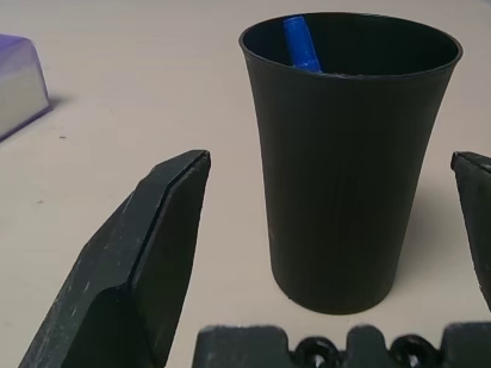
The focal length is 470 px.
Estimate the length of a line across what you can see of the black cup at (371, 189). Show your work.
Real size ≈ 12.7 cm
Endpoints: (346, 13), (386, 294)
Apparent size = √((386 - 346)² + (294 - 13)²) = 284 px
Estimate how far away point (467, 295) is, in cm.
21.2
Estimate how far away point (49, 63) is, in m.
0.494
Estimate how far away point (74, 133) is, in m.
0.352
